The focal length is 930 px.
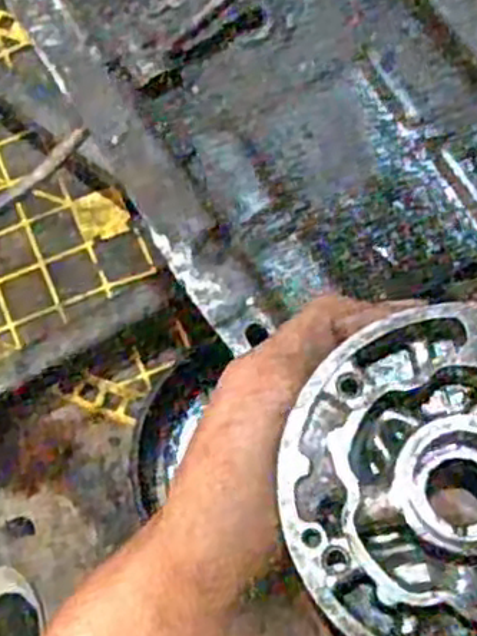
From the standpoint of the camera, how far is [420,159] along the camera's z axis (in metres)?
0.398

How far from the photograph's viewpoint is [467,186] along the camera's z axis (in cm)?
39.2

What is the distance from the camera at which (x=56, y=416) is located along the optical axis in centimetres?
74.7

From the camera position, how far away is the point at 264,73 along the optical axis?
1.348 feet

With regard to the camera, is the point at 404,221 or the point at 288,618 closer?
the point at 288,618

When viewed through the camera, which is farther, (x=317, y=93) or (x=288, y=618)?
(x=317, y=93)

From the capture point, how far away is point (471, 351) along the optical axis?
0.254 meters

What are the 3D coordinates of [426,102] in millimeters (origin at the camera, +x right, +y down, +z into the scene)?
(82, -94, 404)

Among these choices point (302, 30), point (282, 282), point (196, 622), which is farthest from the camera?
point (302, 30)

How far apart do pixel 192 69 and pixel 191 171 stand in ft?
0.165

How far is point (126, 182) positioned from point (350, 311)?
0.472 feet

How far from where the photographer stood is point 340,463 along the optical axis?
0.825 ft

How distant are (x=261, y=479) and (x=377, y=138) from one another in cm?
20.3

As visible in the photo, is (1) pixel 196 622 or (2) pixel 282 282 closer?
(1) pixel 196 622

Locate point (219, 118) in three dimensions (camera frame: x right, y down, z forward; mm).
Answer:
(-8, -87, 403)

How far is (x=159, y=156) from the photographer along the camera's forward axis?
38.0cm

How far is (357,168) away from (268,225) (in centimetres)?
4.8

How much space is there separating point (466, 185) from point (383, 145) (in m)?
0.039

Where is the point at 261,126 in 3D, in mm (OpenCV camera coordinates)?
(10, -83, 404)

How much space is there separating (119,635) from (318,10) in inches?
11.19

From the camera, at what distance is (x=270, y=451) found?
0.820 feet

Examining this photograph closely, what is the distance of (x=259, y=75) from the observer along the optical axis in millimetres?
410

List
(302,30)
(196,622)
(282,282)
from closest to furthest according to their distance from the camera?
1. (196,622)
2. (282,282)
3. (302,30)
